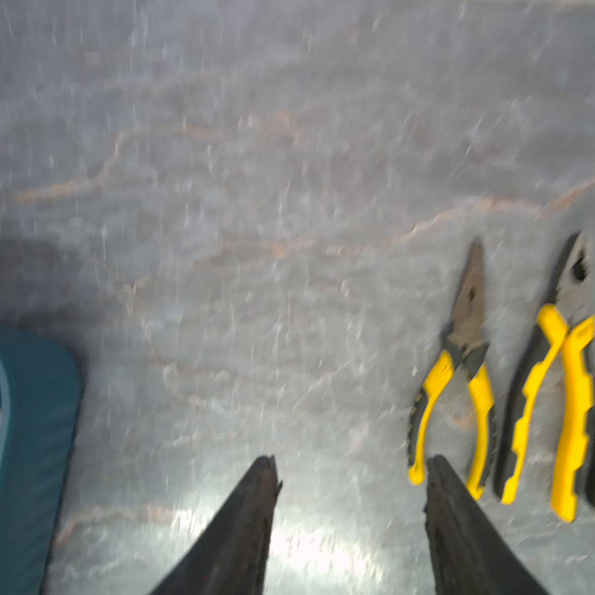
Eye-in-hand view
**what's the side-to-side gap from the fingers to the pliers @ <462, 342>
[millimetres] Answer in JSON. Count right as positive.**
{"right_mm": 79}

**Along the approach vector, what's the offset from the TCP to the pliers @ <462, 342> in millimetres? Answer in JSON.**
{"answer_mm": 132}

**fingertips—the dark teal storage box @ <21, 371> distance in millimetres? Answer in JSON.**
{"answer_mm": 241}

